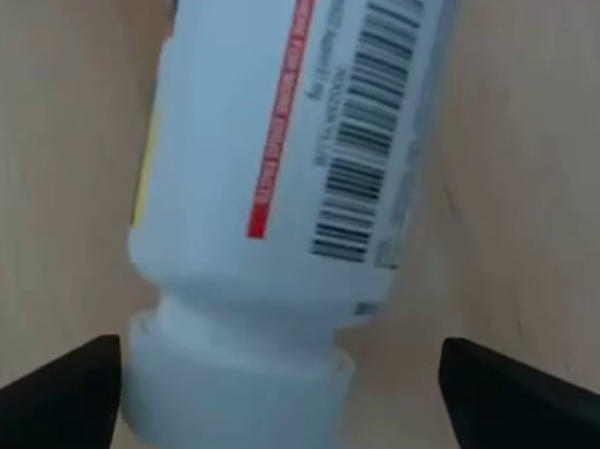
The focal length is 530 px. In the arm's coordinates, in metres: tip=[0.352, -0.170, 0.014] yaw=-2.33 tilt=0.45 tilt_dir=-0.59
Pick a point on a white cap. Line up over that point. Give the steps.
White cap: at (242, 418)
Going straight down, the gripper lands at: (293, 365)
Offset right in the image ≈ -0.009 m
Offset up in the image ≈ -0.007 m
Image right, in the arm's axes = (cos(yaw), sin(yaw)) = (cos(-2.33), sin(-2.33)) = (-0.688, -0.725)
Image up, in the arm's axes = (-sin(yaw), cos(yaw)) = (0.725, -0.688)
Move = offset right × image right + offset up × image up = -0.009 × (-0.688, -0.725) + (-0.007) × (0.725, -0.688) = (0.001, 0.011) m
Target = tip + move = (0.352, -0.170) + (0.001, 0.011) = (0.353, -0.159) m
Distance to move = √(0.001² + 0.011²) = 0.011 m
Lined up before moving (within 0.02 m)? 0.011 < 0.02, so yes
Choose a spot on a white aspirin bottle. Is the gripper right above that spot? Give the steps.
White aspirin bottle: at (303, 54)
Going straight down, the gripper lands at: (293, 365)
Offset right in the image ≈ 0.002 m
Offset up in the image ≈ 0.047 m
Image right, in the arm's axes = (cos(yaw), sin(yaw)) = (cos(-2.33), sin(-2.33)) = (-0.688, -0.725)
Image up, in the arm's axes = (-sin(yaw), cos(yaw)) = (0.725, -0.688)
Move = offset right × image right + offset up × image up = 0.002 × (-0.688, -0.725) + 0.047 × (0.725, -0.688) = (0.033, -0.034) m
Target = tip + move = (0.352, -0.170) + (0.033, -0.034) = (0.385, -0.204) m
Distance to move = √(0.033² + (-0.034)²) = 0.047 m
Lined up (within 0.02 m)? 0.047 ≥ 0.02, so no
